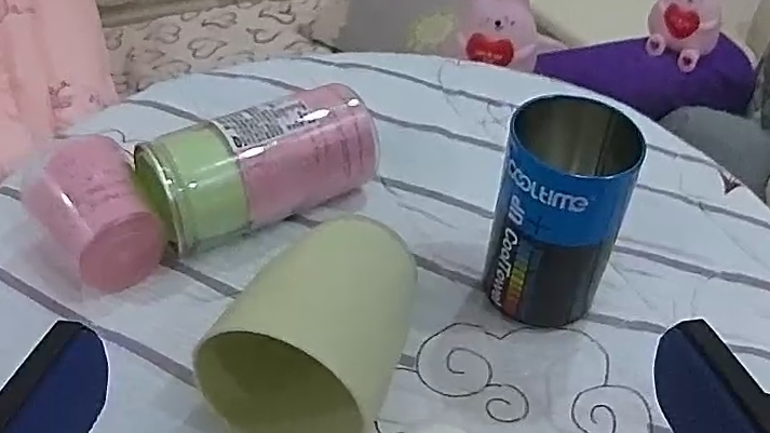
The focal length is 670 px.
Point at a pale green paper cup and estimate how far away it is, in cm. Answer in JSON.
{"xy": [334, 309], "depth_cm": 25.9}
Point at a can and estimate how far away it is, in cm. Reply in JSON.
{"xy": [580, 221], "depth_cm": 28.9}
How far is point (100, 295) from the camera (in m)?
0.34
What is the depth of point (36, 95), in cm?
90.5
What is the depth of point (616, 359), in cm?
31.9
